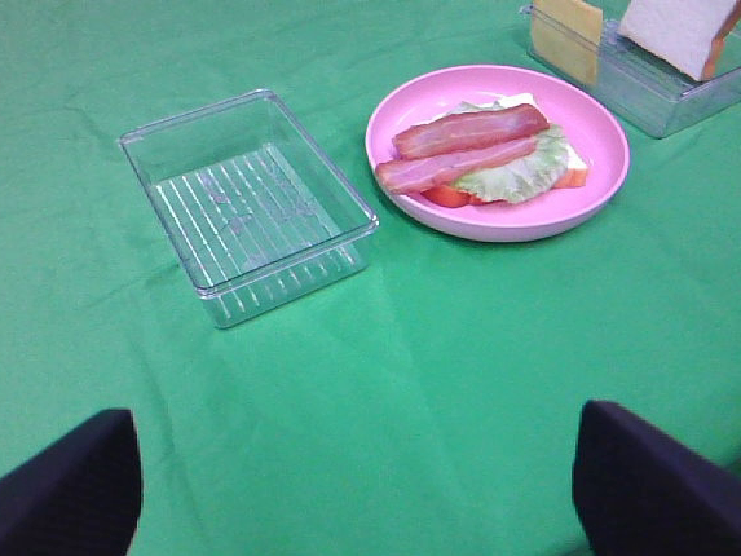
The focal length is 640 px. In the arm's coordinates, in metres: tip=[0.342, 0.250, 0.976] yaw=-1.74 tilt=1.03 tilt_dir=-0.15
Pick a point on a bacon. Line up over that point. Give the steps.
Bacon: at (466, 129)
Going straight down, the gripper lands: below the picture
Gap right in the picture ≈ 0.090 m
Gap up in the picture ≈ 0.374 m
Picture right, in the arm's axes = (cos(yaw), sin(yaw)) = (cos(-1.74), sin(-1.74)) = (-0.168, -0.986)
Picture up, in the arm's axes = (-sin(yaw), cos(yaw)) = (0.986, -0.168)
Move = gap right × picture right + gap up × picture up = 0.090 × (-0.168, -0.986) + 0.374 × (0.986, -0.168) = (0.354, -0.152) m
Target = tip + move = (0.342, 0.250) + (0.354, -0.152) = (0.696, 0.098) m
Distance to move = √(0.354² + (-0.152)²) = 0.385 m
Lined up before the move (within 0.02 m)? 0.385 ≥ 0.02, so no
